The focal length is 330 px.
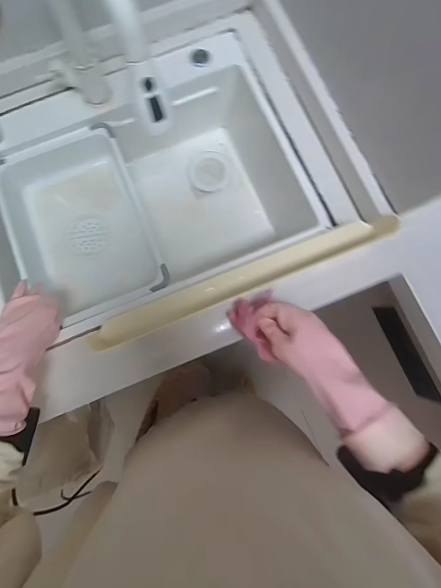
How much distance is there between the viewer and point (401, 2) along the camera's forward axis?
0.542 metres

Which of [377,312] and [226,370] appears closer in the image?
[377,312]

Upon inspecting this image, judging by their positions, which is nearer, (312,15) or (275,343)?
(275,343)

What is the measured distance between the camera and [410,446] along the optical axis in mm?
406

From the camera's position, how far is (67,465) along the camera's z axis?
2.237ft

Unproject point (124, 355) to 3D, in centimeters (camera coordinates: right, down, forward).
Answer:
(-16.6, 9.9, 55.1)

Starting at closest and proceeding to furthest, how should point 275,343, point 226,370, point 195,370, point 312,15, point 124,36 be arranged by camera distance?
point 124,36 < point 275,343 < point 312,15 < point 195,370 < point 226,370

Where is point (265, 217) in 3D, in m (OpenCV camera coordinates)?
(0.102, -0.189, 0.787)

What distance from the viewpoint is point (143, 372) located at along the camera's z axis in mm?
561

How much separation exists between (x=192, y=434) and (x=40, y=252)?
454 millimetres

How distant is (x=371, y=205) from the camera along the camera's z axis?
55.0cm

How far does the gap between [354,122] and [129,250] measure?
53.8cm

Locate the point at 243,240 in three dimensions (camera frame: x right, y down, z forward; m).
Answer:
(0.052, -0.139, 0.808)

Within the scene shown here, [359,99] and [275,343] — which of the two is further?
[359,99]

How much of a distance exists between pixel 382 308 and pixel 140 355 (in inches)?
21.12

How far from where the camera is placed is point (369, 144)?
672 millimetres

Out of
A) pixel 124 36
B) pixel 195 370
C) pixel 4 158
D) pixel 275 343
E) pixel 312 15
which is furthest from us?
pixel 195 370

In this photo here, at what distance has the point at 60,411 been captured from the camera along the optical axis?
0.513 m

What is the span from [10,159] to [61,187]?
107 millimetres

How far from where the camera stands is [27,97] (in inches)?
21.15

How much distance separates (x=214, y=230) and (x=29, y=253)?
1.408 feet

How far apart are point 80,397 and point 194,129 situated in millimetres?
640

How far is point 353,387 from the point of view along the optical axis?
42.8cm
